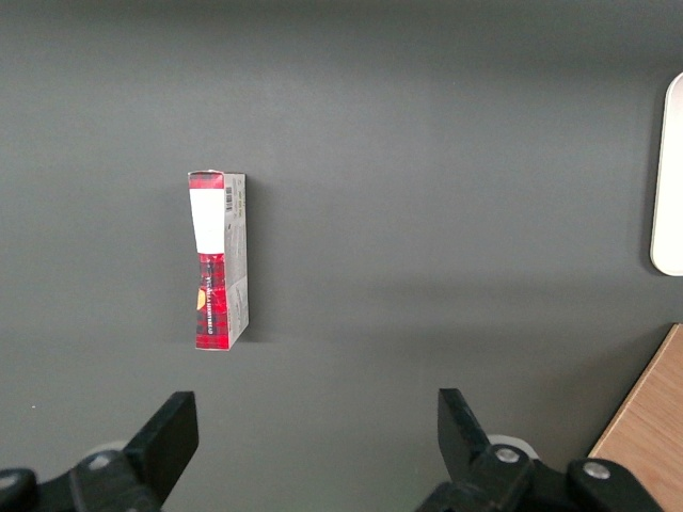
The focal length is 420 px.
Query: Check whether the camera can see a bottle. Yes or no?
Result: no
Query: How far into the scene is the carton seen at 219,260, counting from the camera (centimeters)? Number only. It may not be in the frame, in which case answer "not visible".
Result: 44.4
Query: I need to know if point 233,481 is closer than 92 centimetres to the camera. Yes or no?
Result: yes
